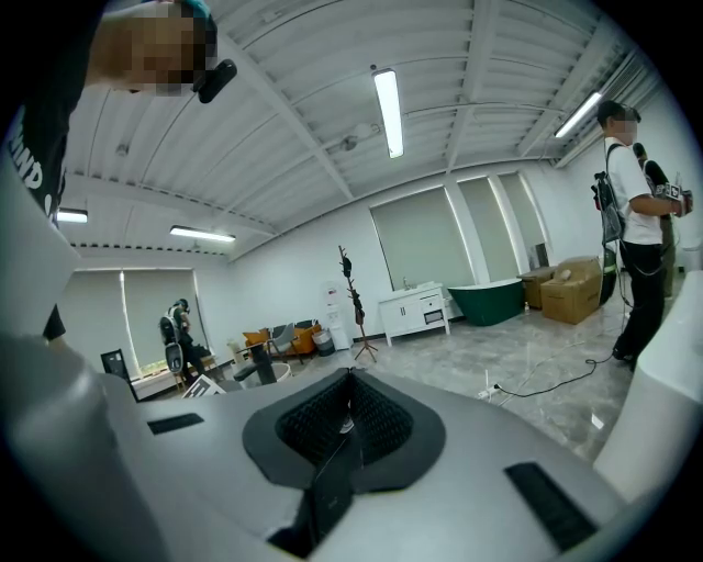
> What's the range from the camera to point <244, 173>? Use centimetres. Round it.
roughly 174 centimetres
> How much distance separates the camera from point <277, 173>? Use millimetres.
roughly 1932 millimetres
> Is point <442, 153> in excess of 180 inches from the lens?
no
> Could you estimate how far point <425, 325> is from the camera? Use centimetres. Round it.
roughly 246 centimetres
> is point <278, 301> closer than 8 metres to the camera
yes
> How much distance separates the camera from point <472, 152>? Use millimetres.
roughly 2252 millimetres
